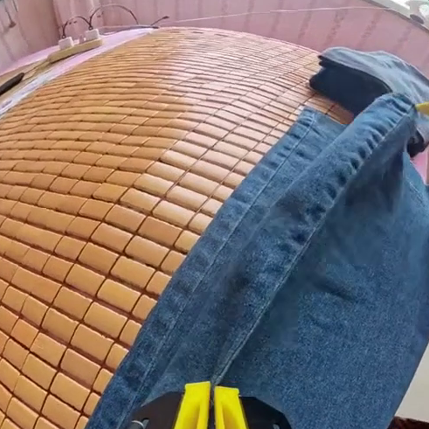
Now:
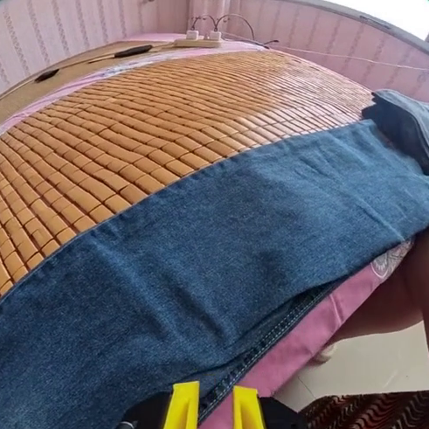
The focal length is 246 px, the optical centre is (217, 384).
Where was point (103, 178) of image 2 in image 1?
[27, 343]
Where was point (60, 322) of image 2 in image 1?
out of view
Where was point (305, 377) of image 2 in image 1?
hidden
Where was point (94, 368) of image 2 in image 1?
out of view
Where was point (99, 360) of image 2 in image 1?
out of view
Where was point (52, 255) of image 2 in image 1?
out of view
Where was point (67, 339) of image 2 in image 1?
out of view
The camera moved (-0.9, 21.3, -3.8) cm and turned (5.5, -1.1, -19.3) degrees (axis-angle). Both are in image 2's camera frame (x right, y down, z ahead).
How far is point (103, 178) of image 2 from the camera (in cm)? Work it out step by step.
Match in image 1: (27, 343)
Lens distortion: too large to triangulate
Depth by eye ≈ 25.9 cm
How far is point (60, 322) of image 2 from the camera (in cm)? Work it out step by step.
Match in image 1: out of view, so can't triangulate
Depth by eye ≈ 21.0 cm
